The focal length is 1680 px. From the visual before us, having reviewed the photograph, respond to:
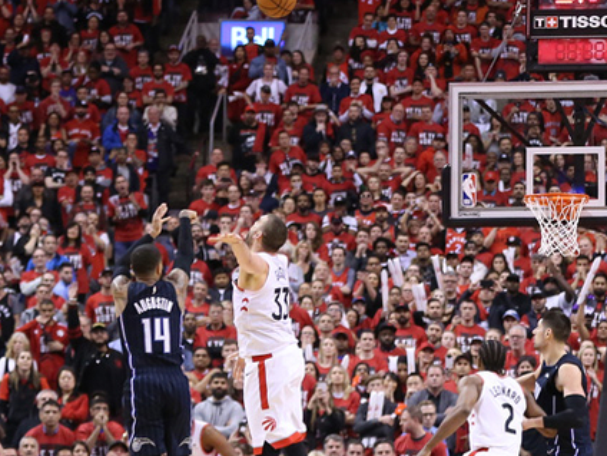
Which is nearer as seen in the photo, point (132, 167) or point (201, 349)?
point (201, 349)

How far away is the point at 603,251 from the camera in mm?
19356

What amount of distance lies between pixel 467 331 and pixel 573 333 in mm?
1180

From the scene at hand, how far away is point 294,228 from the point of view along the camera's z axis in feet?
68.8

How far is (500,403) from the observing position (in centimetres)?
1149

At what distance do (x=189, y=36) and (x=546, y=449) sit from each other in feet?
41.5

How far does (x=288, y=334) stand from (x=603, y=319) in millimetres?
7788

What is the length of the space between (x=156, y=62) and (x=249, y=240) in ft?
47.8

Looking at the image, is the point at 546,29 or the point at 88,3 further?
the point at 88,3

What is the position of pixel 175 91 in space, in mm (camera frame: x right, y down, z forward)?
(-1910, -2038, 25070)

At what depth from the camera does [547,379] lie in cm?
1192

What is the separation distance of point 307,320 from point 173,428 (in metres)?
7.48

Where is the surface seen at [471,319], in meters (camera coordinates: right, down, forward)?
(1.87, 1.01, 18.57)

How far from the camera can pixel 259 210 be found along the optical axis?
2166 cm

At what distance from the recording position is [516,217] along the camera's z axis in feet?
44.4

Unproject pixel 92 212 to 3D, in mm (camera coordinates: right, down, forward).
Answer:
(-2703, -192, 21517)

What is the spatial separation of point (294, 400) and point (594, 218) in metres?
3.55

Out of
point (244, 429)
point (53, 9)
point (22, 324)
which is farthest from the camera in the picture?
point (53, 9)

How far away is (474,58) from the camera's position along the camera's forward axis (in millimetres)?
24060

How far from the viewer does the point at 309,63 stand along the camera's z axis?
85.5 ft

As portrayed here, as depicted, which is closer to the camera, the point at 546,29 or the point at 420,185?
the point at 546,29

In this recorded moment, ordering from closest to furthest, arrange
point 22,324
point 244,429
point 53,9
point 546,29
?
point 546,29, point 244,429, point 22,324, point 53,9

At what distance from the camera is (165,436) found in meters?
11.9
